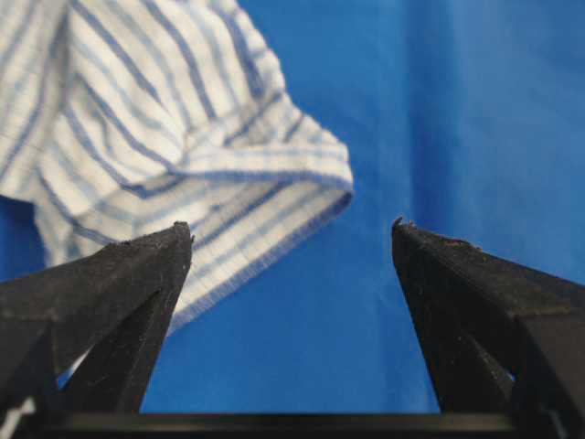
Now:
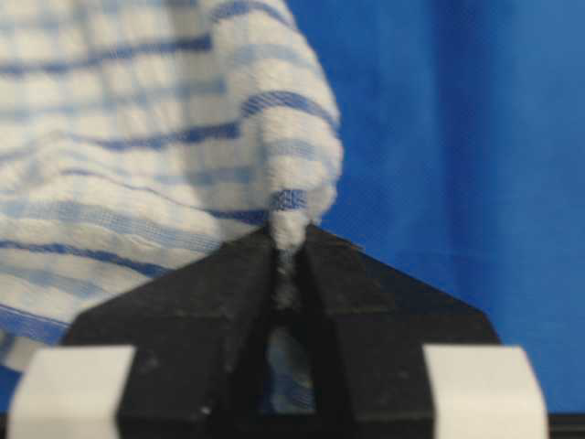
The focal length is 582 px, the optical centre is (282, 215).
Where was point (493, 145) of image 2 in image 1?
[458, 228]
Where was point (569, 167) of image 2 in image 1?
[506, 246]
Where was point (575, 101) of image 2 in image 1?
[512, 203]
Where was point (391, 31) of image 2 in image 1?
[396, 150]
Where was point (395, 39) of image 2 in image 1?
[399, 156]
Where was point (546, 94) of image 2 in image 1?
[493, 198]
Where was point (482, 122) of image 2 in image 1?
[451, 212]
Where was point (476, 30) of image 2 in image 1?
[451, 154]
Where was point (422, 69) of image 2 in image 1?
[415, 175]
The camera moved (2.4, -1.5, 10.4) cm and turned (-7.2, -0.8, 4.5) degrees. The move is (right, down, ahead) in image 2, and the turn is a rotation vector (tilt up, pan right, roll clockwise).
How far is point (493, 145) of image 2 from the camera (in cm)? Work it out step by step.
Same point in image 1: (458, 228)
Lens distortion: small
With the camera's turn undone = (458, 228) rotated by (7.2, 0.8, -4.5) degrees = (466, 140)
Disparity in x = 466 − 493 = -27 px
Pixels from centre = 466 − 282 = 184 px
Depth = (focal length × move right − pixels from centre × move ahead) ÷ disparity = (582 × 2.4 − 184 × 10.4) ÷ (-27) = (1396.8 − 1913.6) ÷ (-27) = -516.8 ÷ (-27) = 19.1 cm
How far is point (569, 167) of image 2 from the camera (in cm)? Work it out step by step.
Same point in image 1: (506, 246)
Lens distortion: small
With the camera's turn undone = (506, 246) rotated by (7.2, 0.8, -4.5) degrees = (515, 155)
Disparity in x = 515 − 569 = -54 px
Pixels from centre = 515 − 282 = 233 px
Depth = (focal length × move right − pixels from centre × move ahead) ÷ disparity = (582 × 2.4 − 233 × 10.4) ÷ (-54) = (1396.8 − 2423.2) ÷ (-54) = -1026.4 ÷ (-54) = 19.0 cm
